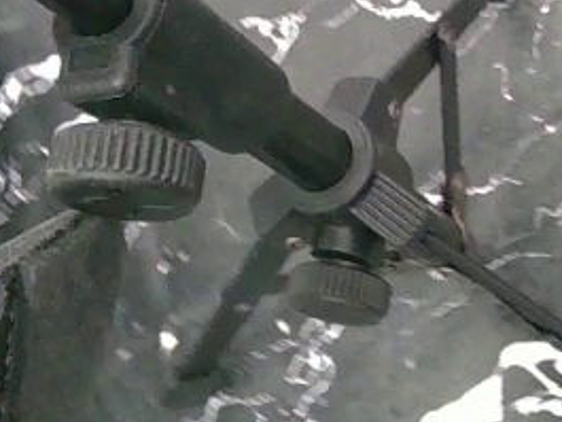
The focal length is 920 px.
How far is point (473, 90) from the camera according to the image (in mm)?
278

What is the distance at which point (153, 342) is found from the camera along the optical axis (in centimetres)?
31.5

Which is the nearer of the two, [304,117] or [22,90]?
[304,117]

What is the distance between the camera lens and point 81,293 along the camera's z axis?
0.442ft

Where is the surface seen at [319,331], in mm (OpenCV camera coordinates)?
(12, 36, 284)

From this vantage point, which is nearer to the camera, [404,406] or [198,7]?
[198,7]

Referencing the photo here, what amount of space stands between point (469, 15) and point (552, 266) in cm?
7.5

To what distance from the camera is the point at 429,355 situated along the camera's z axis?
26.3 cm

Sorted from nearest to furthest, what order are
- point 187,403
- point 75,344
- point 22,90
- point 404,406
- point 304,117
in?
1. point 75,344
2. point 304,117
3. point 404,406
4. point 187,403
5. point 22,90

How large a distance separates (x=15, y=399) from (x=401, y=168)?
0.098m

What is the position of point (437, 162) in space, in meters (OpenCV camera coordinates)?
(0.048, -0.015, 0.279)

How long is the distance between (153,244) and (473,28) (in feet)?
0.431

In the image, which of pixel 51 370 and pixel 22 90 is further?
pixel 22 90

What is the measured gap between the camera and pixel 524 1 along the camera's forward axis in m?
0.278

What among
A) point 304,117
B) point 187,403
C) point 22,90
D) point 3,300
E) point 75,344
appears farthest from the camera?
point 22,90

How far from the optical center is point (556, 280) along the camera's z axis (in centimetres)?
25.0

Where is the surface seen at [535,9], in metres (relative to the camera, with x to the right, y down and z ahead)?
(0.079, -0.062, 0.275)

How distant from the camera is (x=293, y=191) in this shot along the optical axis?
18.5cm

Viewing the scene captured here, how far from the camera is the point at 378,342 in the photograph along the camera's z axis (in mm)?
273

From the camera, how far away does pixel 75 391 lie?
134 mm

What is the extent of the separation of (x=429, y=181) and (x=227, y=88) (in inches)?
5.88

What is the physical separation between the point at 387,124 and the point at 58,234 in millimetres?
85
